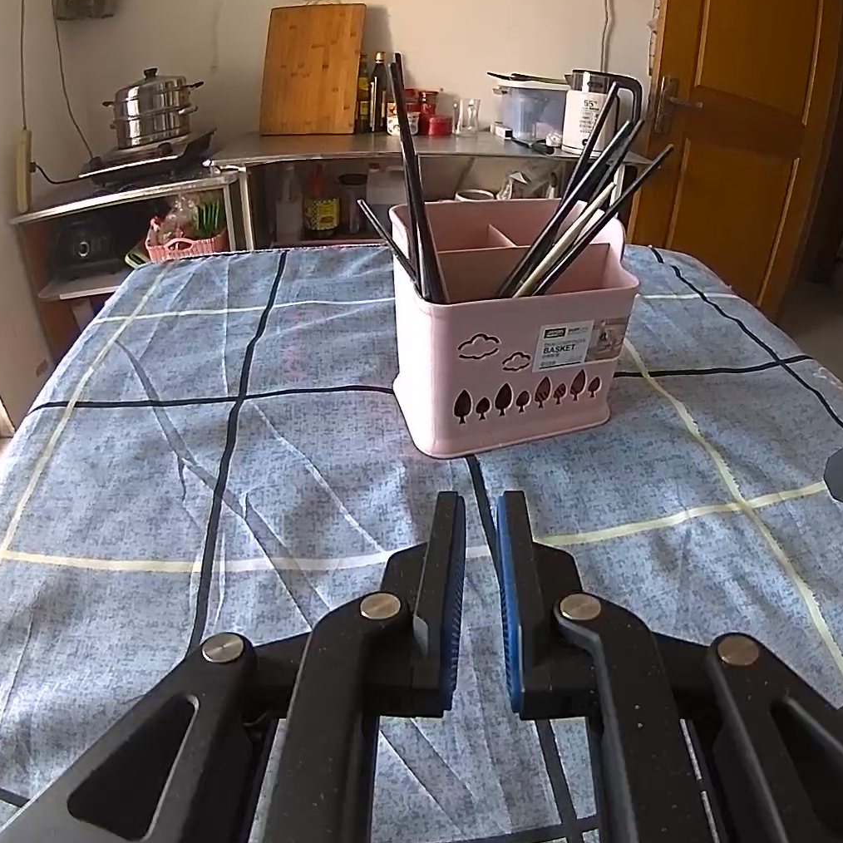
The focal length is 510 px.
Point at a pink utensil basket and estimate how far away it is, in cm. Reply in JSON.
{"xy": [490, 372], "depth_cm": 31.4}
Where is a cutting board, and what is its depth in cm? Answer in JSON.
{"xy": [314, 45], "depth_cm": 128.2}
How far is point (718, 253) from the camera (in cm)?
164.7
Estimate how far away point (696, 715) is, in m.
0.062
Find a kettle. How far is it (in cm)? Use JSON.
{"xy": [586, 94], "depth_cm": 118.5}
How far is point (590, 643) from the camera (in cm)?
7.2
